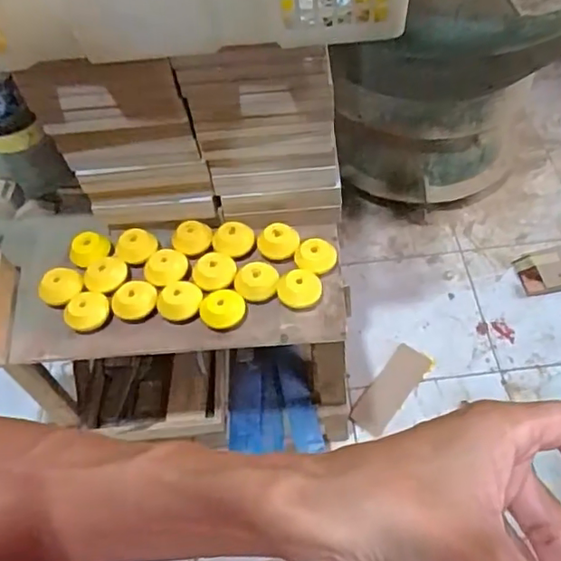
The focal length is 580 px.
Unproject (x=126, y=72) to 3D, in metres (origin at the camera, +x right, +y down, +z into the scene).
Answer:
(-0.140, -0.190, 0.526)

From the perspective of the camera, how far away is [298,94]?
552 millimetres

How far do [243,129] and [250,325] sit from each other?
21.1 centimetres

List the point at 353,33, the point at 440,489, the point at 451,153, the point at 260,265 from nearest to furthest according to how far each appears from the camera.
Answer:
the point at 440,489 < the point at 353,33 < the point at 260,265 < the point at 451,153

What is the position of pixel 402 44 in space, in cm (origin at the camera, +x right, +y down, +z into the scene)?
(20.1, -39.0, 92.3)

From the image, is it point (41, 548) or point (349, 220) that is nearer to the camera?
point (41, 548)

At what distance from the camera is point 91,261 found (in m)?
0.679

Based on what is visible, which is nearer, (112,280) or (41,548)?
(41,548)

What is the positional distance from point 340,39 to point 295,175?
0.198 meters

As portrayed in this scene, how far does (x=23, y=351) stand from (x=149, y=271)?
0.514ft

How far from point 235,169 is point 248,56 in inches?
6.17

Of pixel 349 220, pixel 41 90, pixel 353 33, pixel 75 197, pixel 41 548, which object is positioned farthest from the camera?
pixel 349 220

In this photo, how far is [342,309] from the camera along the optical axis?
64.1 cm

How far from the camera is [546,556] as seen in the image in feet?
0.733

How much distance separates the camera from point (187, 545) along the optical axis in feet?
0.795

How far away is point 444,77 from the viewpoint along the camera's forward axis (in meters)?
0.964

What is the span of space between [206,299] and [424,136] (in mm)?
690

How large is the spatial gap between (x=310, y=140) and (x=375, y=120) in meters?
0.597

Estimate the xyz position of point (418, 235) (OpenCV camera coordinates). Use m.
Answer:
(0.320, -0.105, 1.310)

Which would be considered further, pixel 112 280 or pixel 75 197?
pixel 75 197

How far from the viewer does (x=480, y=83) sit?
97.4cm

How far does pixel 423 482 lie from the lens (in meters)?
0.199

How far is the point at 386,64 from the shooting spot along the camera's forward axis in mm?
991
